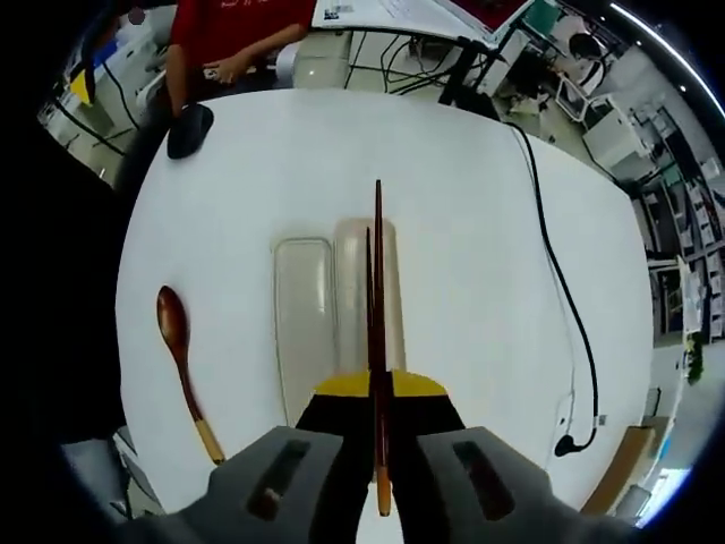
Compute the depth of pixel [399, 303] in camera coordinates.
That's 19.6 centimetres.
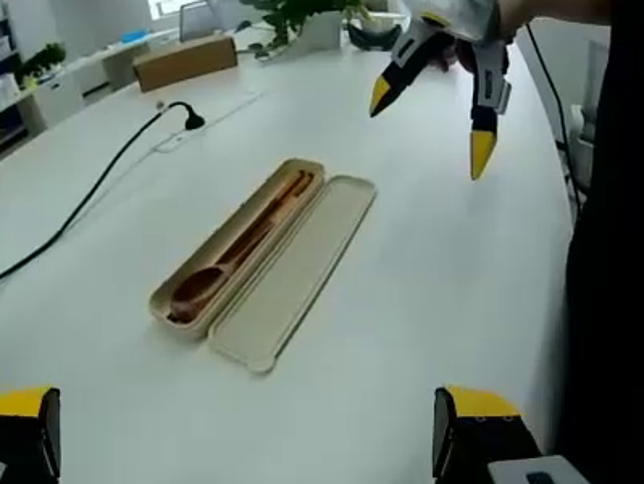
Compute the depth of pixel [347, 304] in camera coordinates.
That's 26.8 centimetres.
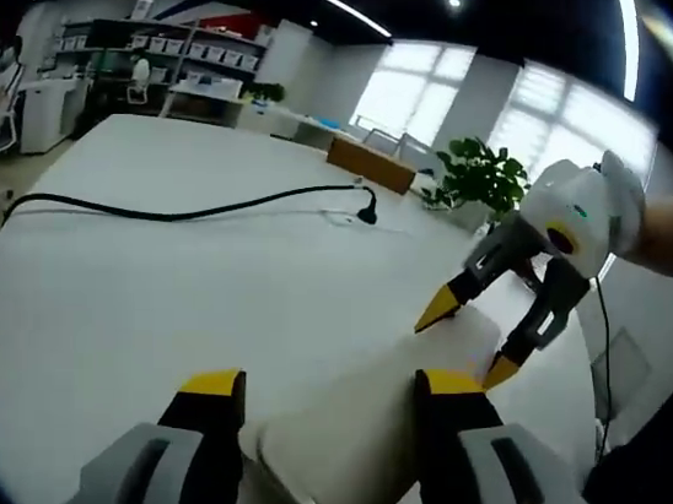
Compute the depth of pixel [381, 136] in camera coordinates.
That's 274.8 centimetres.
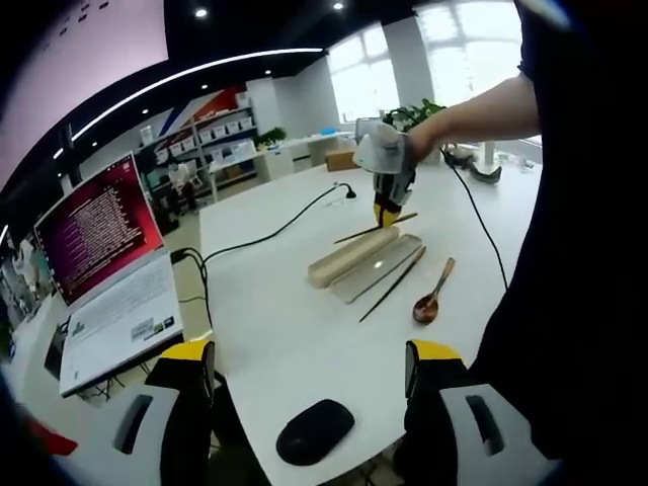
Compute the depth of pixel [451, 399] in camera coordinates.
That's 5.1 centimetres.
